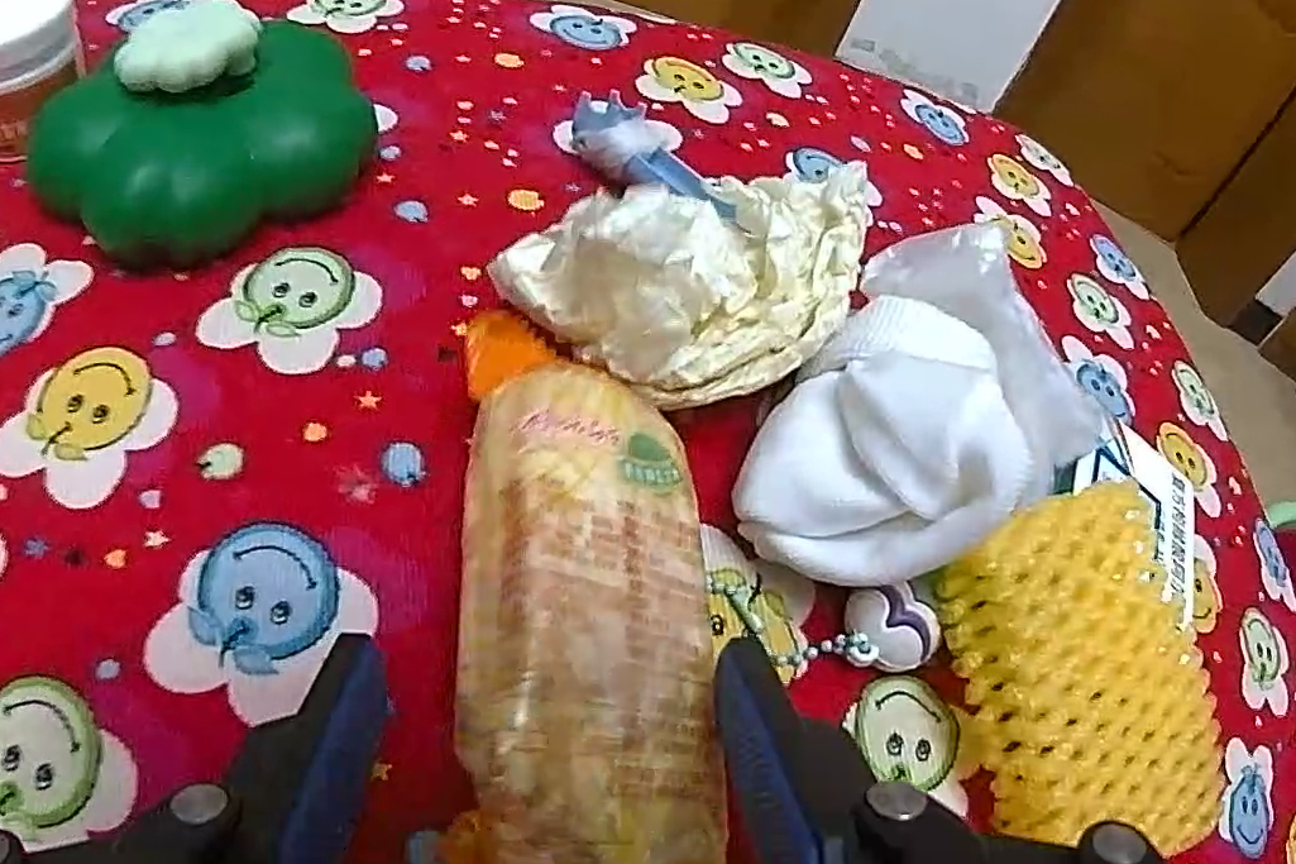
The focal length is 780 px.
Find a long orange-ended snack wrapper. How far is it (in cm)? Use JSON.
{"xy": [587, 668], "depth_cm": 10.9}
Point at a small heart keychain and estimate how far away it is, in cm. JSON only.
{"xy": [890, 630], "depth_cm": 13.5}
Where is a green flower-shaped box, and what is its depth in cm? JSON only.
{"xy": [202, 149], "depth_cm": 15.7}
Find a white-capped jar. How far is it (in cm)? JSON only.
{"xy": [13, 61], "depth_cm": 15.0}
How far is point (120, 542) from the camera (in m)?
0.126
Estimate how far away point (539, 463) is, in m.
0.126
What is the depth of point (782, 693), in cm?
9.9
